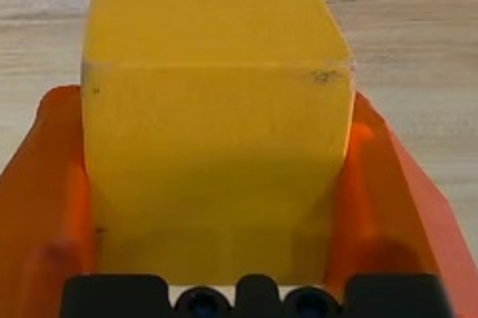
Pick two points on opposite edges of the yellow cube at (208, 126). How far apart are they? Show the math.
True size ≈ 4.0 cm
Edge pixels: (85, 126), (348, 126)
Apparent size = 348 - 85 = 263 px
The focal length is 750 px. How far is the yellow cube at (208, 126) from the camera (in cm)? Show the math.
Depth = focal length · true size / apparent size = 750 · 4.0 / 263 = 11.4 cm
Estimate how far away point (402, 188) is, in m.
0.111
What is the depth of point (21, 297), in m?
0.092
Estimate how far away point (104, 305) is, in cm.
7.9
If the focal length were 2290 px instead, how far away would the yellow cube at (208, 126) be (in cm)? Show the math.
Depth = focal length · true size / apparent size = 2290 · 4.0 / 263 = 34.8 cm
